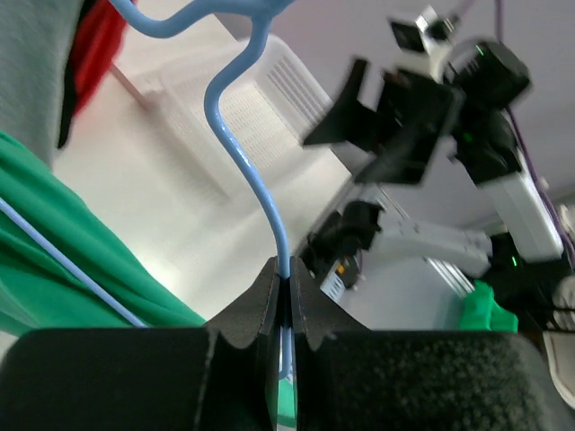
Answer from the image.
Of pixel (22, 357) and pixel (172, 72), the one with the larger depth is pixel (172, 72).
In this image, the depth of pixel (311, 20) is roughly 782 millimeters.
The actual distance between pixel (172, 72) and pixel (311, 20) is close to 391 millimeters.
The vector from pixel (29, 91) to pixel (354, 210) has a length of 492 millimeters.
